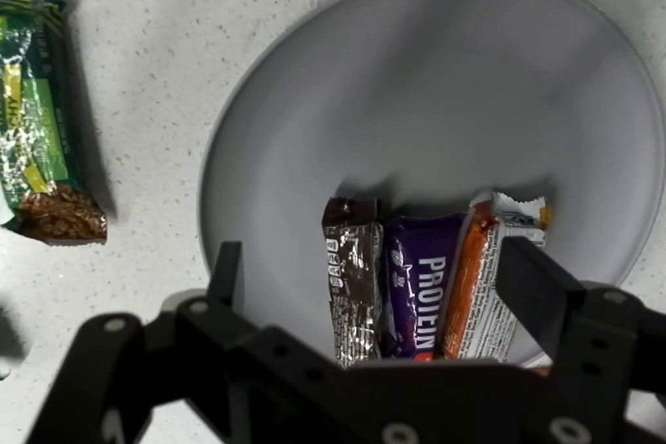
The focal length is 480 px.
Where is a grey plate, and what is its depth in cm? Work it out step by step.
Pixel: (457, 84)
Endpoints: (201, 209), (655, 95)
Size in pixels = √((655 - 201)² + (209 - 95)²) = 468 px
True size ≈ 25.8 cm
Depth = focal length × true size / size in pixels = 480 × 25.8 / 468 = 26.5 cm
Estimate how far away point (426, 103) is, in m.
0.258
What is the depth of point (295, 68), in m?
0.248
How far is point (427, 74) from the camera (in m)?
0.252
